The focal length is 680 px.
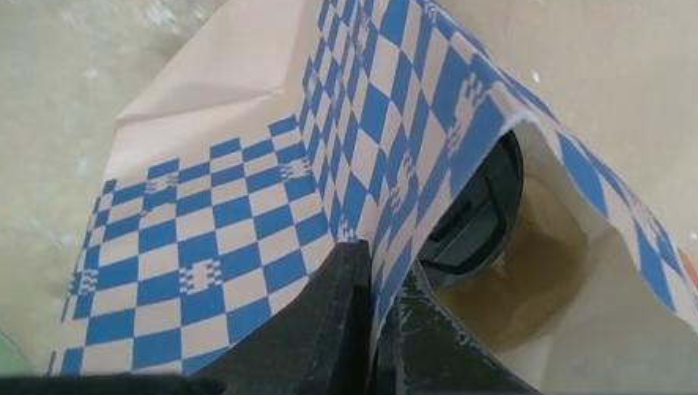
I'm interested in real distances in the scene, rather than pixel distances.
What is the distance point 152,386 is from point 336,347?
53mm

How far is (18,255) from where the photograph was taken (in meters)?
0.407

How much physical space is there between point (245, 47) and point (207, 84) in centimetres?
2.7

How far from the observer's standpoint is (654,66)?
0.396 metres

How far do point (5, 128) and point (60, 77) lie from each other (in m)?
0.041

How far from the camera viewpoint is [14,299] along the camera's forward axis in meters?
0.417

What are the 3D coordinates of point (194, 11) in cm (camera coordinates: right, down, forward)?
(-8.2, -10.0, 36.4)

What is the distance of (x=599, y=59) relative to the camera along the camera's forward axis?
39.2 cm

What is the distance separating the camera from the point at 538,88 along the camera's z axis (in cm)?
39.6

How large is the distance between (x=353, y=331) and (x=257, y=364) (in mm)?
19

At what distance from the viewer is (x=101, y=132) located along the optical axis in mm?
384

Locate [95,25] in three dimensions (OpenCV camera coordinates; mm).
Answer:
(-133, -91, 363)

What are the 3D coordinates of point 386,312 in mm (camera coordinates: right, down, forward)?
(6, 17, 102)

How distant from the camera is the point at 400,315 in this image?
0.323 ft

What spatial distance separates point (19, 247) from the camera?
1.330ft

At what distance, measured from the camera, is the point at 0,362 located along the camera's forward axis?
16.46 inches
